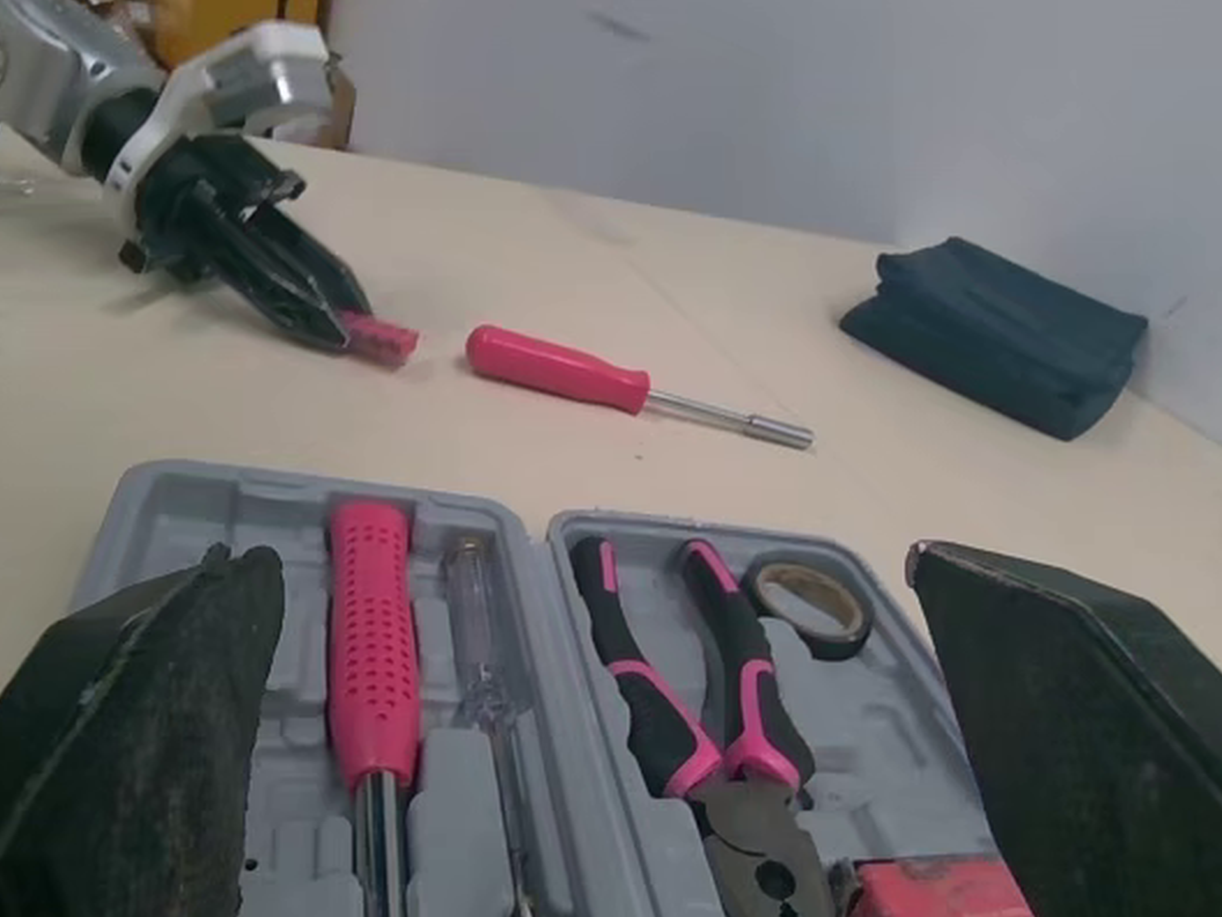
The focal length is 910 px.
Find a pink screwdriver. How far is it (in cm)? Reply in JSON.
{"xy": [501, 355], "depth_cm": 41.3}
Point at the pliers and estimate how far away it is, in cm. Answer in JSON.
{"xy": [737, 788], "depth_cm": 21.9}
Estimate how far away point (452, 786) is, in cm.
20.2
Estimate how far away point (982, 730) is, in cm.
8.6
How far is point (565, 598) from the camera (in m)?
0.263
